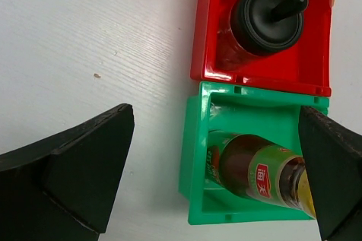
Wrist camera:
Q1. what is distance of the red bin near column 315, row 63 to the camera
A rough figure will do. Tell me briefly.
A1. Its depth is about 37 cm.

Q2. Is the red bin near column 315, row 63 left or right of the robot hand? Tell me briefly.
A2. Looks like right.

Q3. Give the horizontal offset in the image from the fingertips to the green bin near column 189, row 150. A rough figure will do. Tell me briefly.
A3. 3 cm left, more or less.

Q4. Along the gripper's forward direction, how far do the fingertips have left to the green bin near column 189, row 150? A rough figure will do. Tell me briefly.
A4. Roughly 4 cm ahead of the tips.

